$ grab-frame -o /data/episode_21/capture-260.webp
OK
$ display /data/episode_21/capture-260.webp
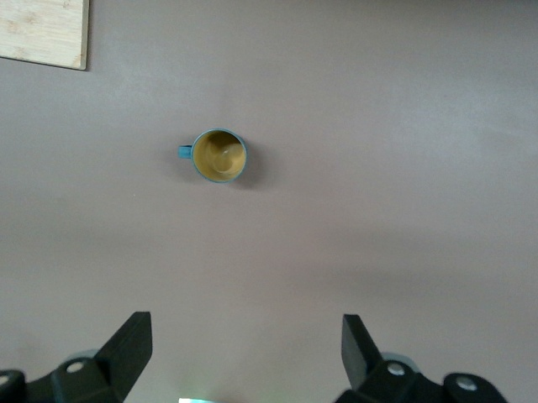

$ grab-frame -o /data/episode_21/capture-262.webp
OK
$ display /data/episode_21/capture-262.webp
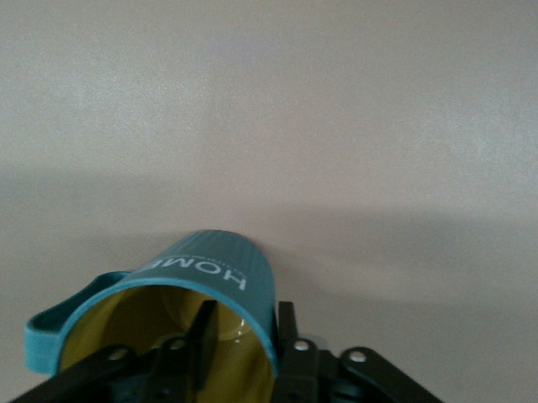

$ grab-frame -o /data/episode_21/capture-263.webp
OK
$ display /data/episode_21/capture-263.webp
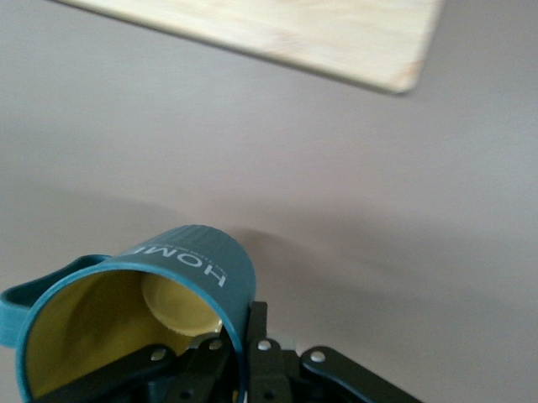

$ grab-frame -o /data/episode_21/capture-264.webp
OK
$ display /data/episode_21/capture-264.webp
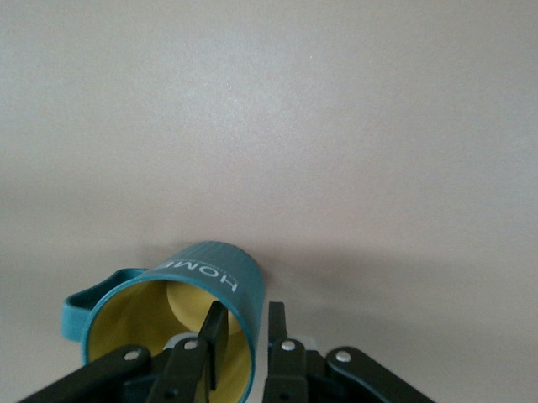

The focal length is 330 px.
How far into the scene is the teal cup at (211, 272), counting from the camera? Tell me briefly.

About 0.168m from the camera.

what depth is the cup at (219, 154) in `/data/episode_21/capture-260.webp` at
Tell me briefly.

Estimated at 0.574m.

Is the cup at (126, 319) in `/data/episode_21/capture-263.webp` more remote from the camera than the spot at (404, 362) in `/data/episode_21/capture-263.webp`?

No.

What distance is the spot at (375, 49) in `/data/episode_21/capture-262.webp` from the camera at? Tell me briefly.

It's 0.186m away.

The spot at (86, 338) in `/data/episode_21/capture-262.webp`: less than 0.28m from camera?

Yes.

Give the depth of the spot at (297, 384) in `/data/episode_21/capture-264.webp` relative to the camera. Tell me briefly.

I'd estimate 0.090m.

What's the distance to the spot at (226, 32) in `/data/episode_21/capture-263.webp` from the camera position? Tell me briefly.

It's 0.239m away.

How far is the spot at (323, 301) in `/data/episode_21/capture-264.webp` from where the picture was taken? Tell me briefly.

Its depth is about 0.236m.

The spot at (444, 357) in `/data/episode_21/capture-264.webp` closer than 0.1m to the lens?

No.

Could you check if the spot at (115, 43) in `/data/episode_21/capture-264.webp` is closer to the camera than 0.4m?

Yes.

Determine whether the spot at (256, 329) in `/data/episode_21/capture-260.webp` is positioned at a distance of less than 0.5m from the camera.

No.

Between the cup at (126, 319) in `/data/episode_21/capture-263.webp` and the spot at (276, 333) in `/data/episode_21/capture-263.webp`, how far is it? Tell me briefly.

I'd say 0.149m.

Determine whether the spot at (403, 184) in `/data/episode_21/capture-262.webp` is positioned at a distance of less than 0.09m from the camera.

No.

